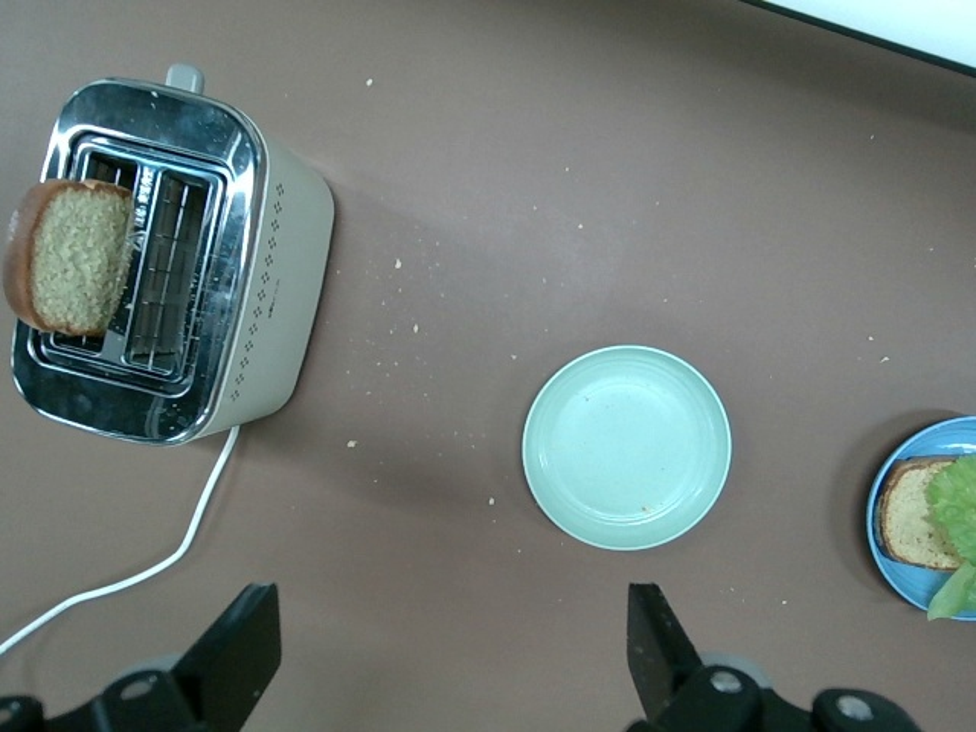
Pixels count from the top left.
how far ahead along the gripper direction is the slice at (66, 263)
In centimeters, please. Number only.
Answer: 23.1
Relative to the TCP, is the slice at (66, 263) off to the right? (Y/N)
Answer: N
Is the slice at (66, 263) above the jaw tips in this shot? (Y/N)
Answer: Y
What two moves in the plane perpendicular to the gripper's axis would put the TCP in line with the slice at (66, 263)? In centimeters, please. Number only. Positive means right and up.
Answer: [-27.0, 11.4]
